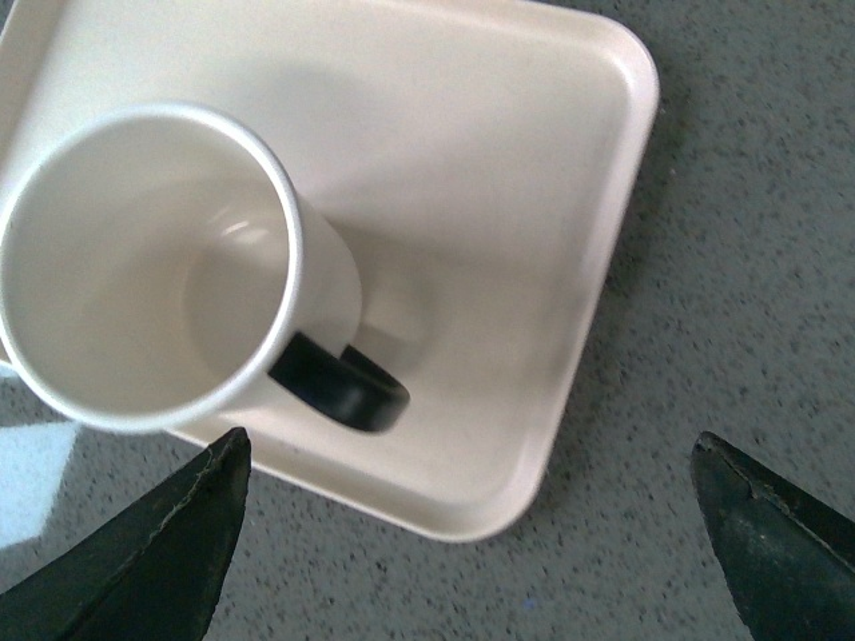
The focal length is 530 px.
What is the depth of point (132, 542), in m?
0.068
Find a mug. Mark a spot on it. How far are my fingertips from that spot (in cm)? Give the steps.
Where the fingertips would meet: pixel (469, 446), depth ≈ 10.0 cm
Mug: pixel (174, 279), depth ≈ 22.9 cm
Ahead = object depth - fingertip depth = 22.9 - 10.0 = 12.9 cm
Right of the fingertips ≈ -11.7 cm
Down from the fingertips ≈ -4.3 cm
Straight-line distance = √(ahead² + right² + down²) = √(12.9² + (-11.7)² + (-4.3)²) = 17.9 cm
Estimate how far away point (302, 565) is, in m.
0.217
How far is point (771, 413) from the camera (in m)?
0.205
